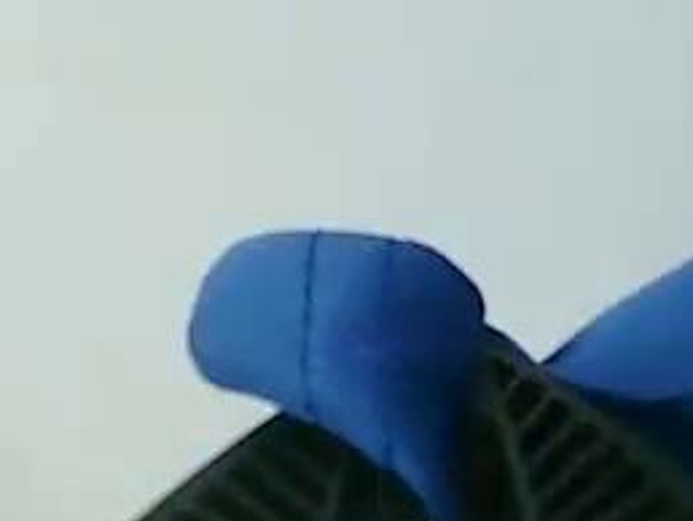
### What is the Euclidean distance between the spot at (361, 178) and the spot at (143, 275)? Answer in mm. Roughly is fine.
Around 90 mm.

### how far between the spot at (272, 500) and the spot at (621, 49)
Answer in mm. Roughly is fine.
Around 352 mm.

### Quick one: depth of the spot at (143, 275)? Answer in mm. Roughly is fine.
Around 474 mm.

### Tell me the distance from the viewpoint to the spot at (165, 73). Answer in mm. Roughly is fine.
Around 431 mm.

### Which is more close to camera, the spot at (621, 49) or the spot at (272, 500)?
The spot at (272, 500).

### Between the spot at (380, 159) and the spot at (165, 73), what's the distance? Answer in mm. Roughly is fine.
Around 83 mm.

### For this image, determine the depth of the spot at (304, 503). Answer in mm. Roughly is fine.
Around 109 mm.

